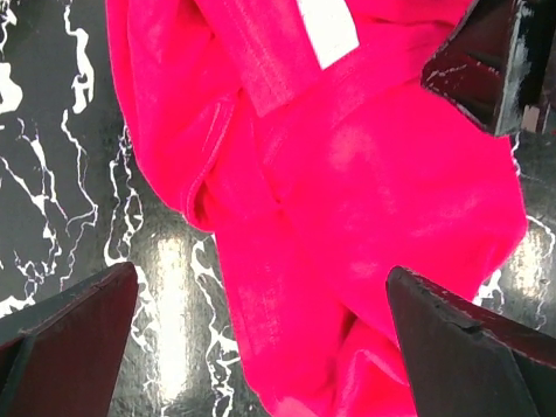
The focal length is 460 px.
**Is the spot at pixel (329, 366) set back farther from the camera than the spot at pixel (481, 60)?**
yes

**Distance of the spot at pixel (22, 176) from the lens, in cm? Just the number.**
28.1

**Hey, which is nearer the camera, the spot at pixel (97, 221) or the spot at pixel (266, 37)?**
spot at pixel (266, 37)

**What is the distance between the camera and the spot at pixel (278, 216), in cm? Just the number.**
25.9

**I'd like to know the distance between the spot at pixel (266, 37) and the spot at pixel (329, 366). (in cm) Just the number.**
18.0

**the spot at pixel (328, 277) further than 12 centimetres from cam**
yes

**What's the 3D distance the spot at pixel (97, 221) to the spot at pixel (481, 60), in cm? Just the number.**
22.9

